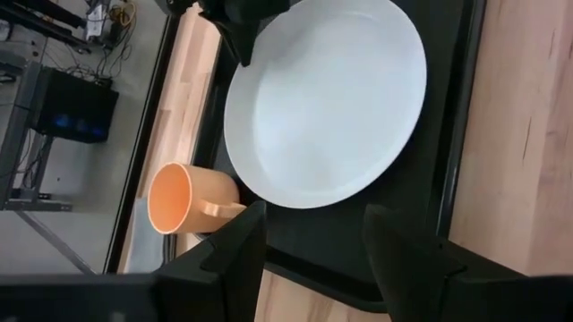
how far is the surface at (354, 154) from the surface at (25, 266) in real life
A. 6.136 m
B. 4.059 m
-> B.
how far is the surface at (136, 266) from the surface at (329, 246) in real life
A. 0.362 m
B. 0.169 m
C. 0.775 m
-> A.
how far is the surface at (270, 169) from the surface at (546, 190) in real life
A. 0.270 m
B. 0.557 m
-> A.
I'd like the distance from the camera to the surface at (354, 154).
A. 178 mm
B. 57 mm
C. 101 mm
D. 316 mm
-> D.
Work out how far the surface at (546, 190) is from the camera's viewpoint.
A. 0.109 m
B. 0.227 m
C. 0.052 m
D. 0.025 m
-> B.
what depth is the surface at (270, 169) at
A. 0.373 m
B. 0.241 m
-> A.
